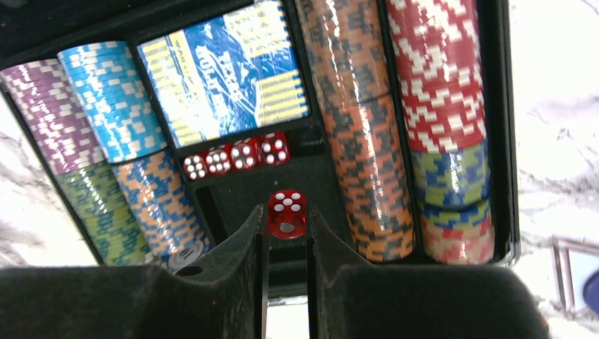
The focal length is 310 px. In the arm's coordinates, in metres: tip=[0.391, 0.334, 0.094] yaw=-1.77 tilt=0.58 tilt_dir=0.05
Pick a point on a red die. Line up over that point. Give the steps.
Red die: pixel (287, 200)
Spot straight below the gripper: (290, 209)
Error right in the picture ≈ 0.000 m
Error up in the picture ≈ 0.007 m
Picture right, in the arm's axes = (cos(yaw), sin(yaw)) = (cos(-1.77), sin(-1.77)) = (-0.198, -0.980)
Picture up, in the arm's axes = (-sin(yaw), cos(yaw)) = (0.980, -0.198)
Move = error right · picture right + error up · picture up = 0.000 · (-0.198, -0.980) + 0.007 · (0.980, -0.198) = (0.007, -0.001) m
Goal = tip + move = (0.391, 0.334) + (0.007, -0.001) = (0.398, 0.333) m
Distance to move = √(0.007² + (-0.001)²) = 0.007 m
Lined up already (within 0.02 m)? 0.007 < 0.02, so yes
